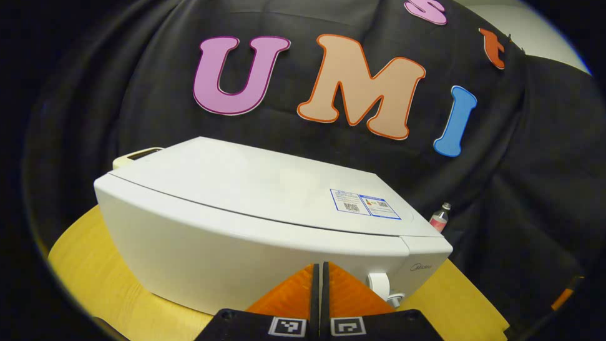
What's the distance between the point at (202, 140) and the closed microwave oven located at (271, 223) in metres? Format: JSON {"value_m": 0.271}
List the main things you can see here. White appliance, table, dark cloth, cut-out letters, small bottle, gripper fingers
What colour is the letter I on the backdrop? The letter I is blue.
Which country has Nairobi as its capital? Nairobi is the capital of Kenya.
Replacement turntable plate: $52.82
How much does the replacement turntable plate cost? $52.82
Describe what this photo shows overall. A wide-angle view shows a large white appliance with a rounded front sitting on a yellowish tabletop. Dark fabric hangs behind it with big cut-out letters attached. The gripper's fingers are visible at the bottom edge.
